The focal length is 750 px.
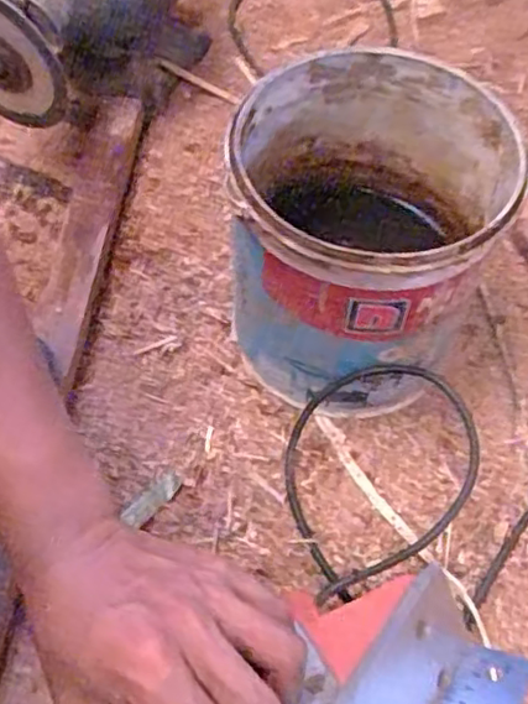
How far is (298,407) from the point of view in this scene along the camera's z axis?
22.58 inches

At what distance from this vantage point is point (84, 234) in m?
0.669

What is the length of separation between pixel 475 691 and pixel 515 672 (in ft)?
0.081

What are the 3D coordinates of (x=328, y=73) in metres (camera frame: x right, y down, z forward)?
(0.044, -0.193, 0.534)

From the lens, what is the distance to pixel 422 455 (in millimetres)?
563

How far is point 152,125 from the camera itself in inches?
29.92

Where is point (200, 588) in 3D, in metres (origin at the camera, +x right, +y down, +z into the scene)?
(-0.028, 0.105, 0.332)

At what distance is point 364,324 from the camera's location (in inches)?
18.56

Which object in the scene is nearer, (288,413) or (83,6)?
(288,413)

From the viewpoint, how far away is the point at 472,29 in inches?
33.81

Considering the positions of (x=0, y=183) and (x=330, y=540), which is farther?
(x=0, y=183)

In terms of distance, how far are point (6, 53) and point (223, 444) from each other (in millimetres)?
346

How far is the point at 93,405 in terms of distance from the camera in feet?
1.934

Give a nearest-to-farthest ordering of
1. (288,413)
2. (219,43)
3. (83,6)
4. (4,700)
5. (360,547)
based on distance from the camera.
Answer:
(4,700) → (360,547) → (288,413) → (83,6) → (219,43)

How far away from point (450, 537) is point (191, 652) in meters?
0.277

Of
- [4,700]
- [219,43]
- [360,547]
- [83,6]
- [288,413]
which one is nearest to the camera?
[4,700]

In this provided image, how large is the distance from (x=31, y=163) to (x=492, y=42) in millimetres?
532

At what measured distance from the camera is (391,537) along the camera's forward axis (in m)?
0.520

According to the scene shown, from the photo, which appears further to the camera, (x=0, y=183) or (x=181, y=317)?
(x=0, y=183)

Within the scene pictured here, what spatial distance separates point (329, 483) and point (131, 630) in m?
0.265

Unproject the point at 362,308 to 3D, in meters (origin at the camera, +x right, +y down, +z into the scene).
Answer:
(0.059, -0.025, 0.456)

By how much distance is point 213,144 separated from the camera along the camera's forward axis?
74.2 cm

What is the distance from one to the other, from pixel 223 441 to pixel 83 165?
1.010ft
